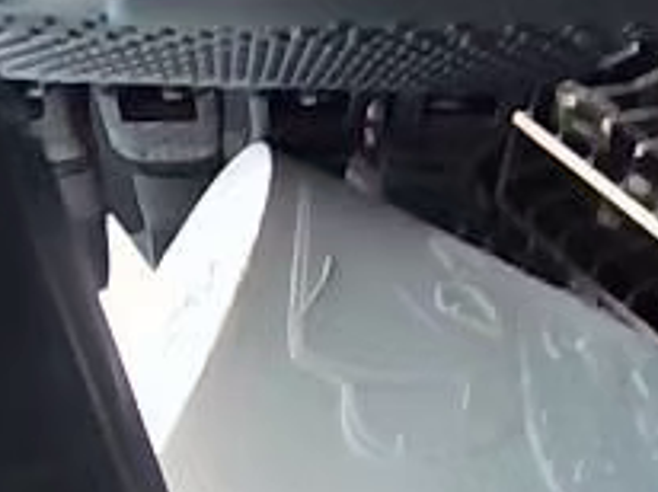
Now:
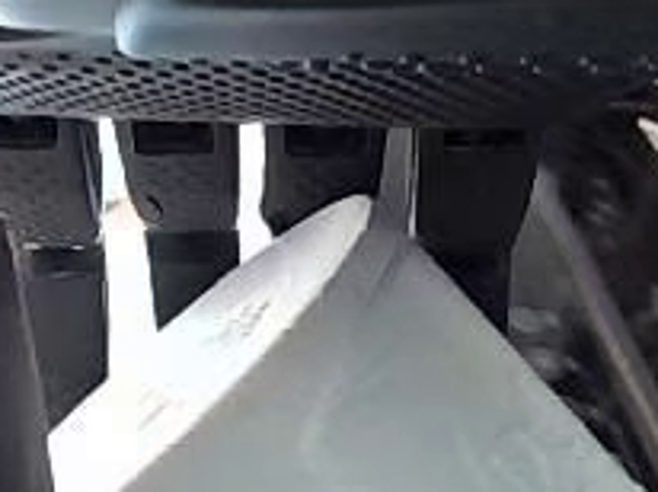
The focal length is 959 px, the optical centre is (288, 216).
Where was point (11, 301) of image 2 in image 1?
on the gripper
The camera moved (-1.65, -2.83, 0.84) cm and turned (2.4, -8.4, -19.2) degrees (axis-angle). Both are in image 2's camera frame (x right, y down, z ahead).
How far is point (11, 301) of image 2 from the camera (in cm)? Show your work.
In image 1: it moves with the camera, so can't triangulate
Estimated depth ≈ 6.9 cm
